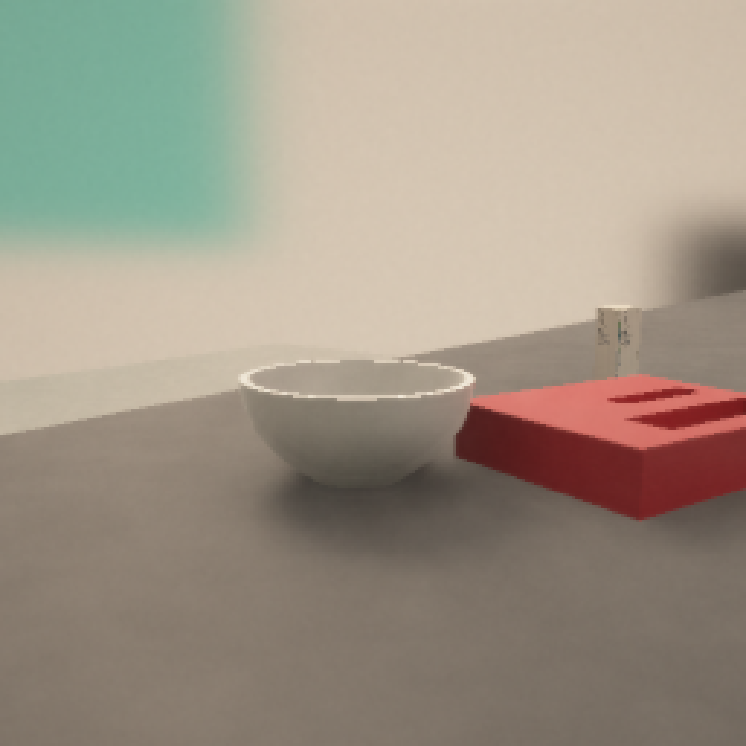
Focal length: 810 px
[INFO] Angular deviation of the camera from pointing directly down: 81 degrees
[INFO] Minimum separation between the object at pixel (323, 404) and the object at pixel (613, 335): 20.8 cm
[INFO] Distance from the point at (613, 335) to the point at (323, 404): 30.3 cm
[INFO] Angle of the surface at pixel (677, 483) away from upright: 0 degrees
